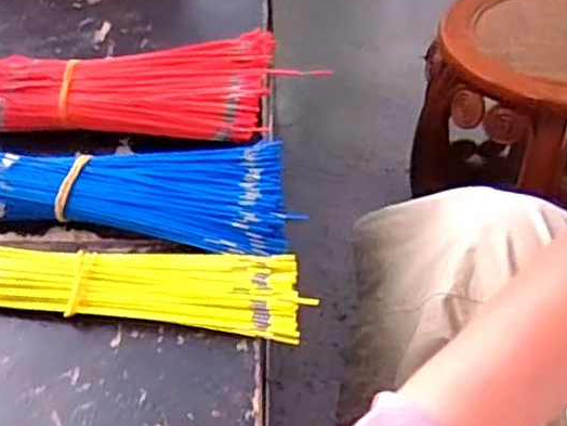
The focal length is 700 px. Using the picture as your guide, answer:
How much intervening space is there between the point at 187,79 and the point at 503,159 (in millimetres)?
859

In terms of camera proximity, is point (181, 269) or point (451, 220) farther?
point (451, 220)

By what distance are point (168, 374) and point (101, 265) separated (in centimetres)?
8.9

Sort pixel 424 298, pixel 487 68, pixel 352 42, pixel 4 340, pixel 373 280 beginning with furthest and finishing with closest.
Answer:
pixel 352 42 → pixel 487 68 → pixel 373 280 → pixel 424 298 → pixel 4 340

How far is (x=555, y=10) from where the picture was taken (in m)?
1.03

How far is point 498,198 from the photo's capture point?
551 millimetres

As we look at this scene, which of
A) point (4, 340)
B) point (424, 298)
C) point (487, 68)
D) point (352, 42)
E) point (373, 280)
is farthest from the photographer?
point (352, 42)

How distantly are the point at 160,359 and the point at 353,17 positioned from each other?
1.33 m

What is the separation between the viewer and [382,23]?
162.3 cm

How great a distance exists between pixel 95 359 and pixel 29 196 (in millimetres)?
138

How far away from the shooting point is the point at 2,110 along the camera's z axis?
55.5cm

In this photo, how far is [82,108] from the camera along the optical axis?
0.56 meters

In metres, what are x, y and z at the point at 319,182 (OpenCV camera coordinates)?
(0.064, -0.061, 1.350)

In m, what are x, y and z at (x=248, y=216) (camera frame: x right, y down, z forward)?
(-0.026, 0.001, 0.494)

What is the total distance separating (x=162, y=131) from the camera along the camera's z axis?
22.23 inches

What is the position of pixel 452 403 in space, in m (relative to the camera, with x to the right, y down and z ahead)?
(0.069, 0.078, 0.313)

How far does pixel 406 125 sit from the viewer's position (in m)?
1.44

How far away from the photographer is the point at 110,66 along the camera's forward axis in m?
0.57

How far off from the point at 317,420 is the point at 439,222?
535mm

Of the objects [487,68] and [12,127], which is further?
[487,68]

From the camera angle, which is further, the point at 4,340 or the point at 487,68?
the point at 487,68

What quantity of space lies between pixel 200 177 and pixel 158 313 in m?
0.12

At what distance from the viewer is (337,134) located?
4.653ft
